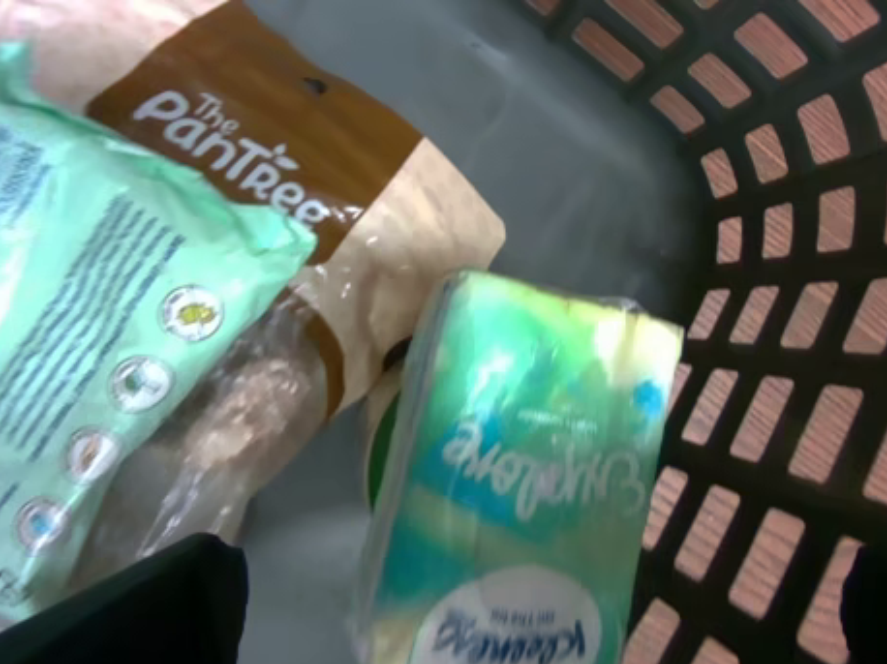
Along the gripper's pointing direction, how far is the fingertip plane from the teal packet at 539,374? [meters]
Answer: 0.030 meters
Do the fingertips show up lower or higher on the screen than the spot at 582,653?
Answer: higher
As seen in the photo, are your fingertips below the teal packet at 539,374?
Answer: yes
